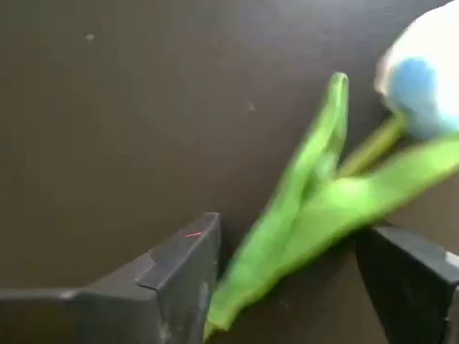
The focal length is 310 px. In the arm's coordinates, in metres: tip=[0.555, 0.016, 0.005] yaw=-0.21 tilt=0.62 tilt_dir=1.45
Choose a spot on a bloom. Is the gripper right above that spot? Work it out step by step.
Bloom: pixel (447, 67)
Going straight down, the gripper lands at: (291, 225)
Gap right in the image ≈ 0.044 m
Gap up in the image ≈ 0.042 m
Image right, in the arm's axes = (cos(yaw), sin(yaw)) = (cos(-0.21), sin(-0.21)) = (0.978, -0.208)
Image up, in the arm's axes = (-sin(yaw), cos(yaw)) = (0.208, 0.978)
Move = gap right * image right + gap up * image up = 0.044 * (0.978, -0.208) + 0.042 * (0.208, 0.978) = (0.052, 0.032) m
Goal = tip + move = (0.555, 0.016) + (0.052, 0.032) = (0.607, 0.048) m
Length of the move = sqrt(0.052^2 + 0.032^2) = 0.061 m
Lined up (within 0.02 m)? 0.061 >= 0.02, so no
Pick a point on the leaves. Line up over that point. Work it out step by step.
Leaves: pixel (265, 258)
Going straight down, the gripper lands at: (291, 225)
Gap right in the image ≈ -0.009 m
Gap up in the image ≈ -0.011 m
Image right, in the arm's axes = (cos(yaw), sin(yaw)) = (cos(-0.21), sin(-0.21)) = (0.978, -0.208)
Image up, in the arm's axes = (-sin(yaw), cos(yaw)) = (0.208, 0.978)
Move = gap right * image right + gap up * image up = -0.009 * (0.978, -0.208) + (-0.011) * (0.208, 0.978) = (-0.011, -0.009) m
Goal = tip + move = (0.555, 0.016) + (-0.011, -0.009) = (0.544, 0.007) m
Length of the move = sqrt((-0.011)^2 + (-0.009)^2) = 0.014 m
Already lined up (within 0.02 m)? 0.014 < 0.02, so yes
